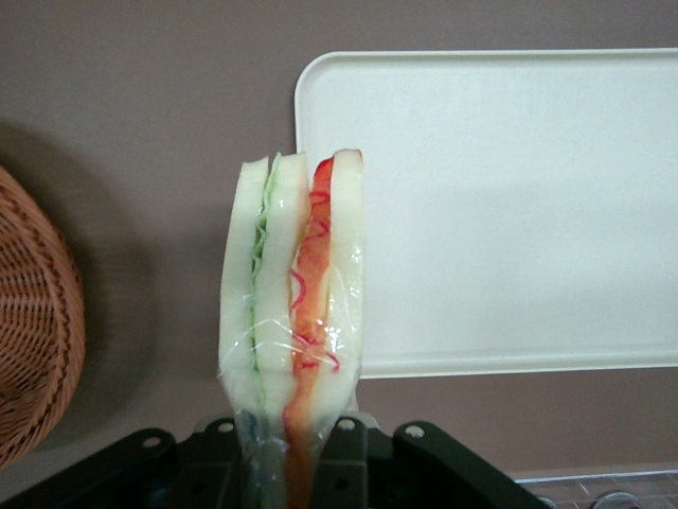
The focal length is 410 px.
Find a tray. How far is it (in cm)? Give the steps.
Pixel: (521, 169)
Endpoints: (485, 52), (489, 372)
Size in pixels = sqrt((489 - 485)^2 + (372 - 52)^2) = 320 px
Physical size ≈ 27.2 cm
Distance = focal length * physical size / size in pixels = 410 * 27.2 / 320 = 34.9 cm
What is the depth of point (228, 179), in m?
0.34
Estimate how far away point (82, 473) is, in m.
0.10
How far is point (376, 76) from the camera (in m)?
0.32
